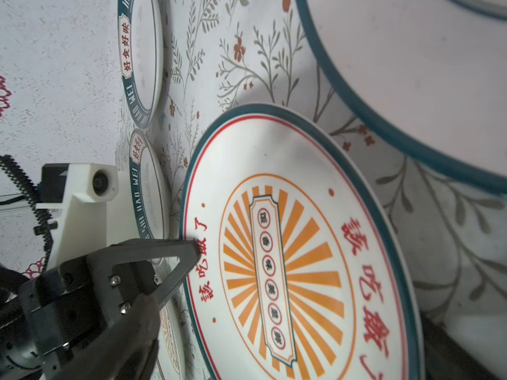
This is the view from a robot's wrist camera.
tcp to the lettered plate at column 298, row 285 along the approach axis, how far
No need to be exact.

3 cm.

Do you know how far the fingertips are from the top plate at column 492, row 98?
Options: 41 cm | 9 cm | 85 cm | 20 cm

9 cm

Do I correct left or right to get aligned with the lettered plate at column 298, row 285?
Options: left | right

right

